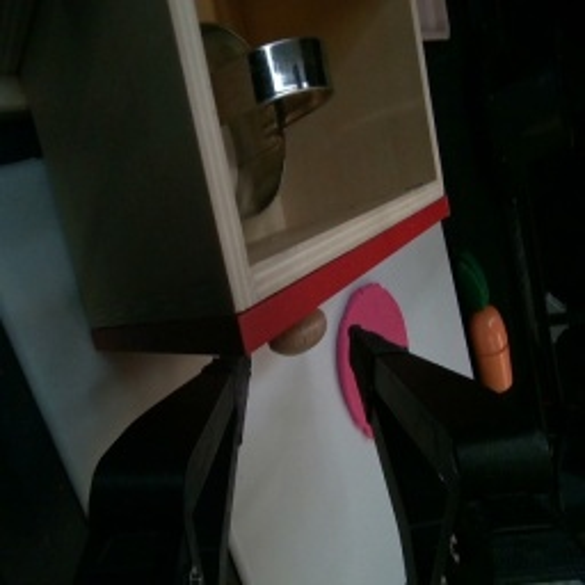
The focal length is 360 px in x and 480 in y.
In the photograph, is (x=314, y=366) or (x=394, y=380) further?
(x=314, y=366)

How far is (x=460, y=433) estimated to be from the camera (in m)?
0.07

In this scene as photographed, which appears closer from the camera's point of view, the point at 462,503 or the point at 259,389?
the point at 462,503

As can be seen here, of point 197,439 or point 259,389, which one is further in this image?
point 259,389

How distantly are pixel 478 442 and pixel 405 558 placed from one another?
0.163 ft

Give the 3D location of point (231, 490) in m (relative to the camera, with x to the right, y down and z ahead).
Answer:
(-0.020, 0.048, 0.115)

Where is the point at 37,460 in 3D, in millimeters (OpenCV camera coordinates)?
(-97, 48, 135)

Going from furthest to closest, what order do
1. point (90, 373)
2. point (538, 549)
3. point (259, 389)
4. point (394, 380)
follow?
point (259, 389) > point (90, 373) > point (394, 380) > point (538, 549)

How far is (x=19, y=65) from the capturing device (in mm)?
129

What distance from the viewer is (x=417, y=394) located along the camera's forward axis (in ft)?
0.30

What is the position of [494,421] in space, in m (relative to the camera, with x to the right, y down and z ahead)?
(0.043, 0.021, 0.076)

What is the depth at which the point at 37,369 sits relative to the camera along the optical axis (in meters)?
0.13

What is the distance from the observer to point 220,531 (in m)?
0.10

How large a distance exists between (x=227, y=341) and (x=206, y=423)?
0.057 ft

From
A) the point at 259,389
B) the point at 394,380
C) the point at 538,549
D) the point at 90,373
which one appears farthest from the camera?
the point at 259,389

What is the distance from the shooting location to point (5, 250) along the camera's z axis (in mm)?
127

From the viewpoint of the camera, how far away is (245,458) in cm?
19.0

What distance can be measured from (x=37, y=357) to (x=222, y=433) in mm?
79

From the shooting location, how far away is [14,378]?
0.13 m

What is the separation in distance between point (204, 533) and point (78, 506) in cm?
7.6

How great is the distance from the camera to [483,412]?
0.262 feet

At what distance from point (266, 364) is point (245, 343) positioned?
0.12 meters
